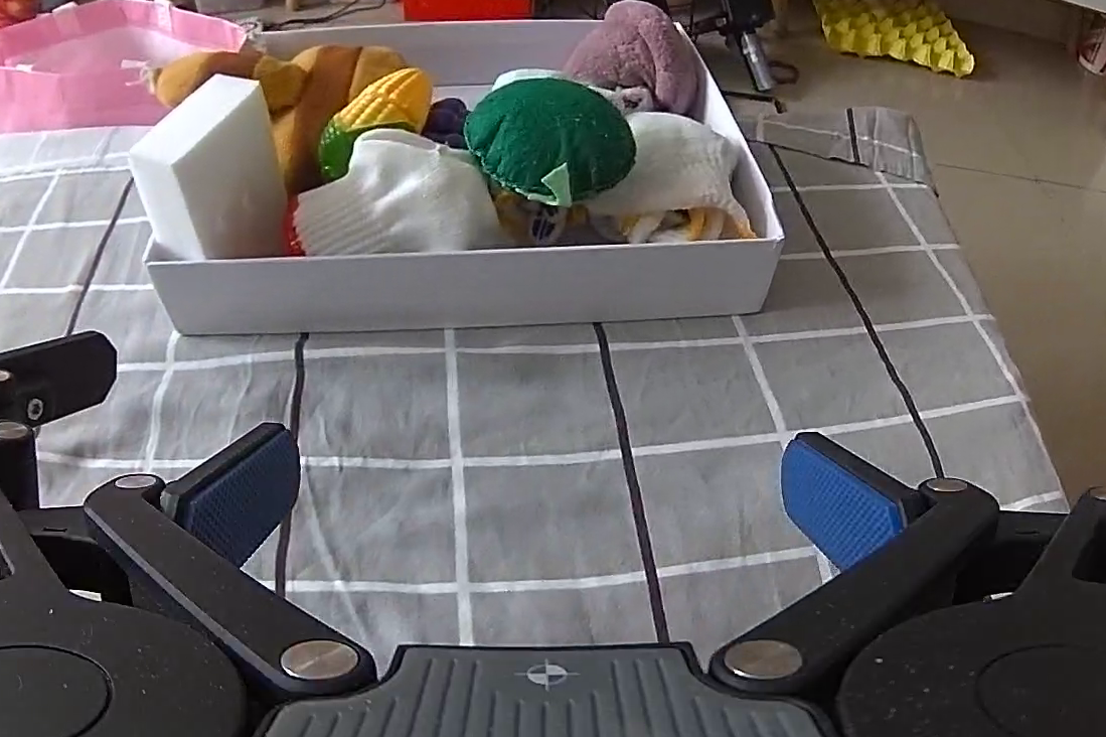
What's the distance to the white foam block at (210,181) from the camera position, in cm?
about 28.4 cm
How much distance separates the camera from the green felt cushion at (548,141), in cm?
about 29.9 cm
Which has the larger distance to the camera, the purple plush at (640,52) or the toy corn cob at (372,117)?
the purple plush
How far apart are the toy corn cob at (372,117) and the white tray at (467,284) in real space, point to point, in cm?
about 9.2 cm
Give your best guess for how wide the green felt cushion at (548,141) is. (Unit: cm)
about 6.3 cm
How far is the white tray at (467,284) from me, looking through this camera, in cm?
about 30.5 cm
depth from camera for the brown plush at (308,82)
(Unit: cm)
about 37.3 cm
